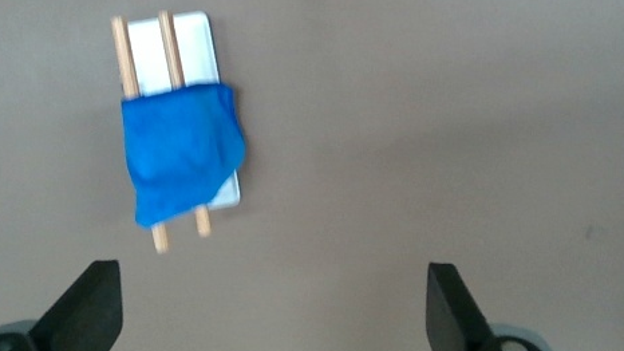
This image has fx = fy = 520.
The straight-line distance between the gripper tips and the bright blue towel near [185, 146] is 401mm.
